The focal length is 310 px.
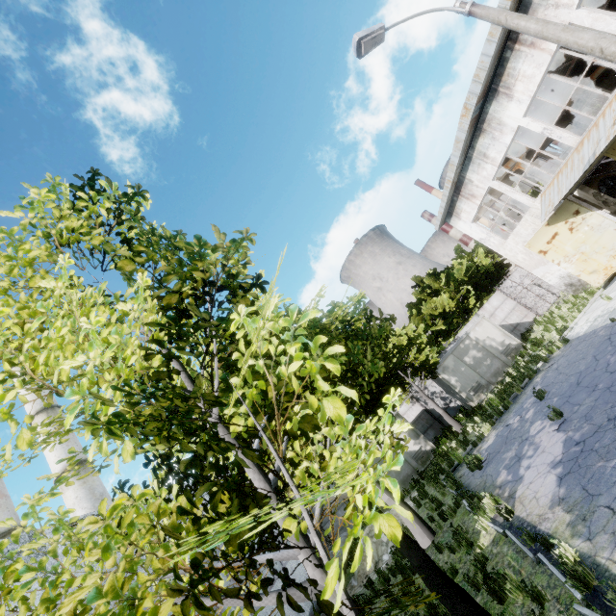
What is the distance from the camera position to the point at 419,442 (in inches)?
767

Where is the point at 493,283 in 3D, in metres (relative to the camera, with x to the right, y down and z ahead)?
(17.05, -2.26, 28.34)

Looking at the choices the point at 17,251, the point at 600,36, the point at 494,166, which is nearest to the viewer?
the point at 17,251

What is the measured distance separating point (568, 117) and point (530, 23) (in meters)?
25.5

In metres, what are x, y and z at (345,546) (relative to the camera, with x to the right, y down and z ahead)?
(0.24, 1.57, 2.03)

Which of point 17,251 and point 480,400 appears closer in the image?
point 17,251

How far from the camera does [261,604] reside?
2924 mm

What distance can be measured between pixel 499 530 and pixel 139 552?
8818mm

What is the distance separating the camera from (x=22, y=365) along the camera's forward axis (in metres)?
4.36

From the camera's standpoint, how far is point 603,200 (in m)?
18.8

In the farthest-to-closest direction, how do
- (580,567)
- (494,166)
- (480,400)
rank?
(480,400)
(494,166)
(580,567)

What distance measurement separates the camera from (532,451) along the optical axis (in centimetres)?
962

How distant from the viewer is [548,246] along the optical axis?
16344 mm

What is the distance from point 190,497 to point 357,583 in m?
16.1

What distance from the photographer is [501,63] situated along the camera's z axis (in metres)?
13.4

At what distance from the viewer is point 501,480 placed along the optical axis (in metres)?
9.88

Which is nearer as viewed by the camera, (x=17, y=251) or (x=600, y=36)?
(x=17, y=251)

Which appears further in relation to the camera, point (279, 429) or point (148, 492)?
point (148, 492)

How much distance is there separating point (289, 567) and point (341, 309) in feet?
47.6

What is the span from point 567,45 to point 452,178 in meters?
13.4

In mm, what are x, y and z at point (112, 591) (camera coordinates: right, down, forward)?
(-1482, 2144, 2330)

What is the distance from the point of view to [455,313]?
2511cm

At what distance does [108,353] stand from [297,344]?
1753 mm
